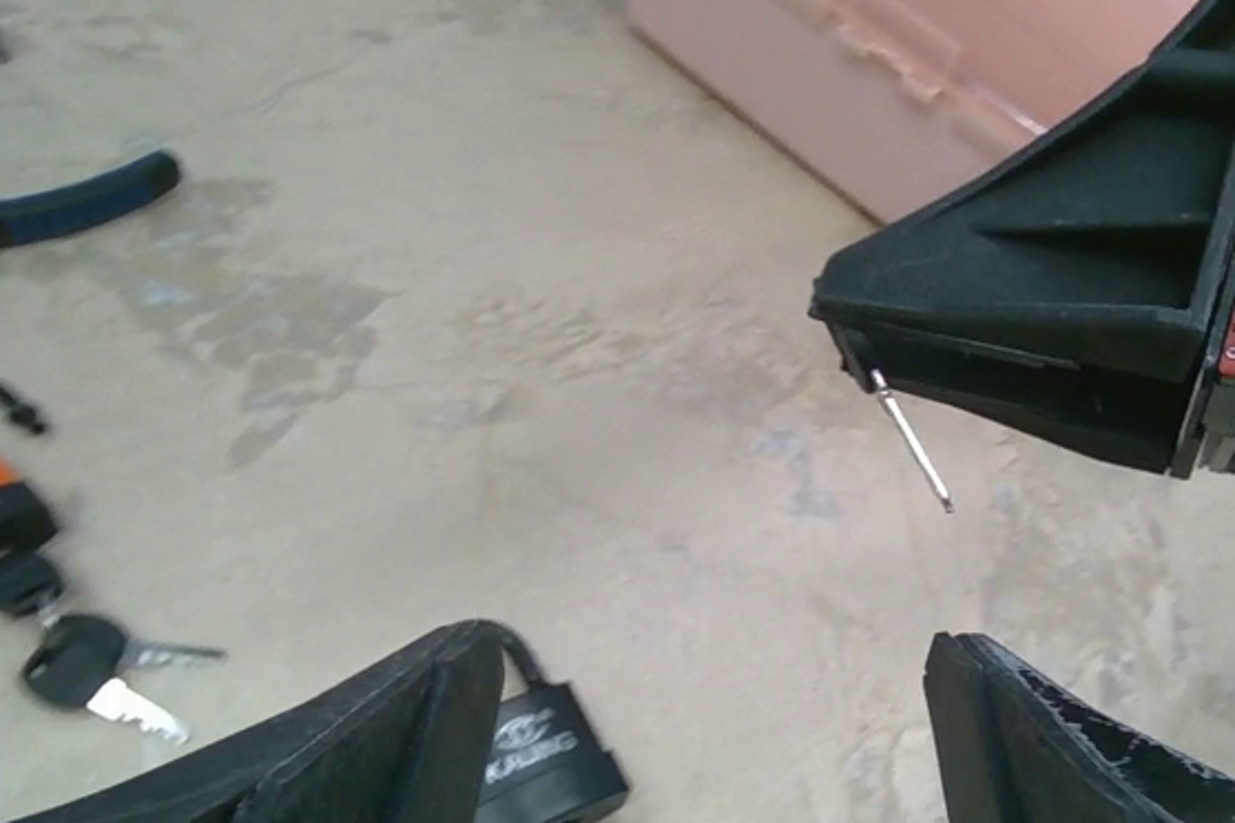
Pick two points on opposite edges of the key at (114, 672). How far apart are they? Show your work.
Actual size ≈ 2.8 cm
Edges: (101, 718), (126, 635)
Size in pixels = √((126 - 101)² + (718 - 635)²) = 87 px
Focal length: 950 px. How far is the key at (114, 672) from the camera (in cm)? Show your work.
Depth = focal length · actual size / size in pixels = 950 · 2.8 / 87 = 30.6 cm
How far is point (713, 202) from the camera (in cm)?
57.1
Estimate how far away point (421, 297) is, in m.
0.457
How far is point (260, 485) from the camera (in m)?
0.375
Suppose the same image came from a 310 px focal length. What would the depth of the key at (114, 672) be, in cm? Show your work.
Depth = focal length · actual size / size in pixels = 310 · 2.8 / 87 = 10.0 cm
